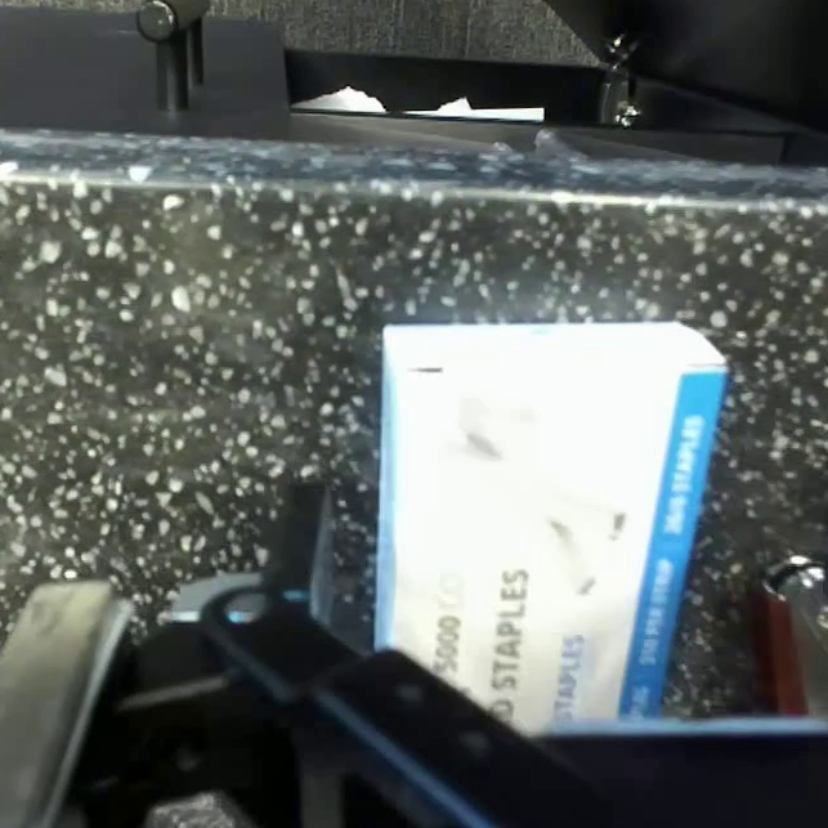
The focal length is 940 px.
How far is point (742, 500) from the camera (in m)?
0.19
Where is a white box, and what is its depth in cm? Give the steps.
Position in the image: (546, 416)
Edges: (381, 520), (695, 530)
Apparent span = sqrt((695 - 381)**2 + (530 - 520)**2) = 314 px
Physical span ~ 5.7 cm
Distance from the camera = focal length * physical span / apparent span = 940 * 5.7 / 314 = 17.1 cm
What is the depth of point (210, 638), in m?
0.11
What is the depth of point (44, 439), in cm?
17.1
